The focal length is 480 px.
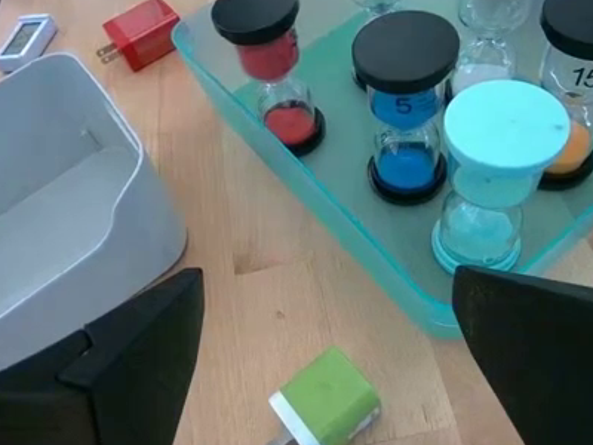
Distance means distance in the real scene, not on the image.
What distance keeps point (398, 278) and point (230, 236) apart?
127mm

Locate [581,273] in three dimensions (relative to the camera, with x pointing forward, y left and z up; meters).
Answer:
(0.244, -0.143, -0.026)

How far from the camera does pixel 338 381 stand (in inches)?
8.14

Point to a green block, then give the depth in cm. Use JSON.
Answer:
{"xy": [322, 405], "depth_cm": 20.2}

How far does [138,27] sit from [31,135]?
0.131 meters

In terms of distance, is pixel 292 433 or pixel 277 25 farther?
pixel 277 25

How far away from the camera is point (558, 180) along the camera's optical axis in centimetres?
26.6

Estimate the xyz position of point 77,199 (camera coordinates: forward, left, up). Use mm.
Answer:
(333, 152, 16)

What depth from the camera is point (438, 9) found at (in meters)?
0.357

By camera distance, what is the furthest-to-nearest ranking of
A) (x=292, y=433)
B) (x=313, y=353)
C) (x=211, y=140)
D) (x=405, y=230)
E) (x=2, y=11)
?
(x=2, y=11)
(x=211, y=140)
(x=405, y=230)
(x=313, y=353)
(x=292, y=433)

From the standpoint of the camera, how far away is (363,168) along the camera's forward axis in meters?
0.302

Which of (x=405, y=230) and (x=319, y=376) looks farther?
(x=405, y=230)

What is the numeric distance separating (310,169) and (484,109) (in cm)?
14.1

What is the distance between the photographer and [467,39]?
273 mm

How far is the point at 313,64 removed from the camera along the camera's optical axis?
36.1 centimetres

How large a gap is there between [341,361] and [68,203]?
0.746 ft

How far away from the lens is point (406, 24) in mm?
215

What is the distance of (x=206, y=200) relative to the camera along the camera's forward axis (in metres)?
0.312
